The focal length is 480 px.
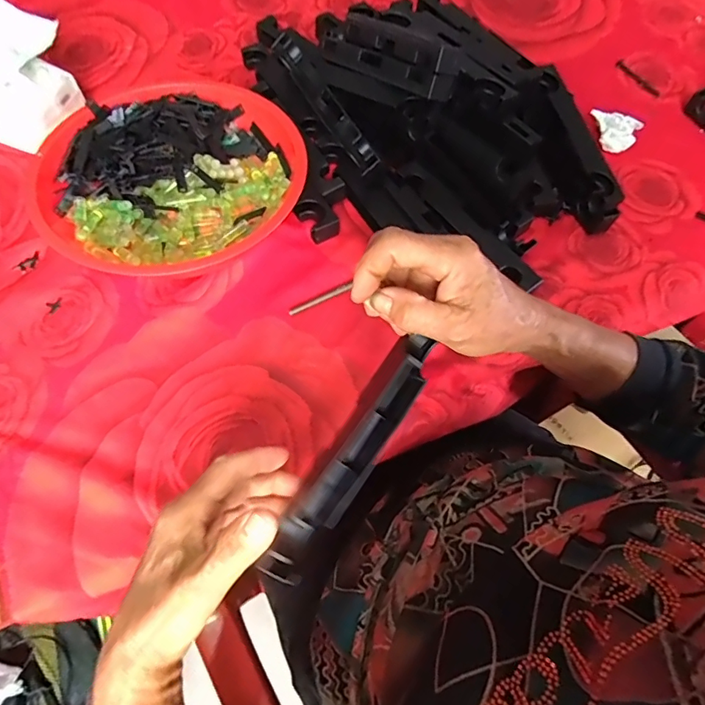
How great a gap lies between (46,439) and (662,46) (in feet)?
3.10

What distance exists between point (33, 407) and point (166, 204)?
0.23m

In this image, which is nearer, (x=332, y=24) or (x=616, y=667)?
(x=616, y=667)

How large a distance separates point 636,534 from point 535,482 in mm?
104

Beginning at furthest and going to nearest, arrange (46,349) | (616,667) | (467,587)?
(46,349)
(467,587)
(616,667)

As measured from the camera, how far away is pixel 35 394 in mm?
427

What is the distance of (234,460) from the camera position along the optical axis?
294 mm

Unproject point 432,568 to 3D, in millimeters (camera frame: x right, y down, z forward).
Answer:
(52, 140, 313)

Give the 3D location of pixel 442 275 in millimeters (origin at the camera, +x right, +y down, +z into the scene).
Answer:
(52, -44, 278)

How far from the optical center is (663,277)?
524 millimetres

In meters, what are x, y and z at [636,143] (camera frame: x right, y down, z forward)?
(0.357, -0.263, 0.610)

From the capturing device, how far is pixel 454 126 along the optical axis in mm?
535

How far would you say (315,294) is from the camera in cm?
47.9

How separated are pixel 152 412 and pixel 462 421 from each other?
0.29m

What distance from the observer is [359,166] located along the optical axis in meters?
0.52

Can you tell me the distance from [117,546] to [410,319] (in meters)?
0.29

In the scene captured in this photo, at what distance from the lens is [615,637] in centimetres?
20.0

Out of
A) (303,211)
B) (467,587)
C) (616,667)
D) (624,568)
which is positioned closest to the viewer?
(616,667)

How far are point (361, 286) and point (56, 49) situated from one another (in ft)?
2.20

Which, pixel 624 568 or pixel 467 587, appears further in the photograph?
pixel 467 587

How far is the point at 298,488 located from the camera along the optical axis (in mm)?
329

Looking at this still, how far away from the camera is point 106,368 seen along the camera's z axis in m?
0.44

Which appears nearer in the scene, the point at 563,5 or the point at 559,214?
the point at 559,214
